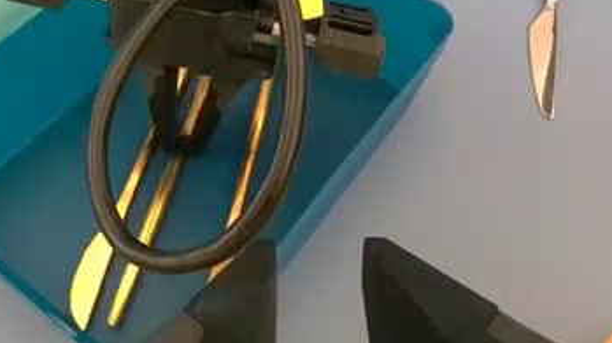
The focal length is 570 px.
Q: distance the surface at <14, 42> and the surface at <547, 109>
[centimeters] Tell me briefly.
A: A string stretched from the surface at <14, 42> to the surface at <547, 109> would measure 31.9 cm.
Q: Depth check: is the surface at <193, 49> in front of the surface at <320, 123> from the camera's point of view?
A: yes
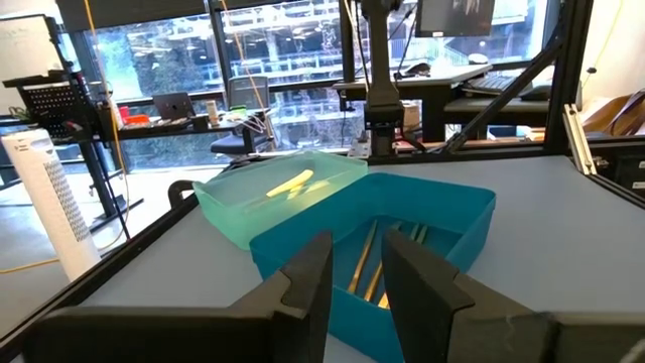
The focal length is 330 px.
Q: distance the surface at <116, 256> and the surface at <171, 216>
[centimeters] Tell me briefly.
A: A string stretched from the surface at <116, 256> to the surface at <171, 216> would measure 12.5 cm.
Q: Depth check: is the surface at <43, 120> in front of the surface at <116, 256> from the camera's point of view?
A: no
